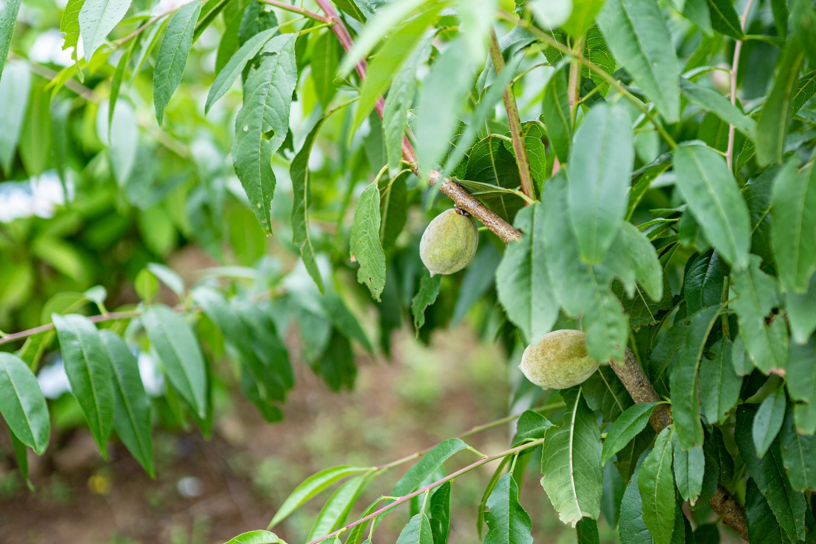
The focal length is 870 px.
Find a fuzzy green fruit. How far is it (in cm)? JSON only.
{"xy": [558, 359], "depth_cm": 39.8}
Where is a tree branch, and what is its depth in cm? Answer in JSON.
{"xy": [514, 121], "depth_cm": 37.8}
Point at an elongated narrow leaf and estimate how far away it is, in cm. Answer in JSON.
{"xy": [263, 124], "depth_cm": 41.7}
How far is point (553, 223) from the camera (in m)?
0.32
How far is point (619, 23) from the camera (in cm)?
33.7
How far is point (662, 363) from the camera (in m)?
0.41
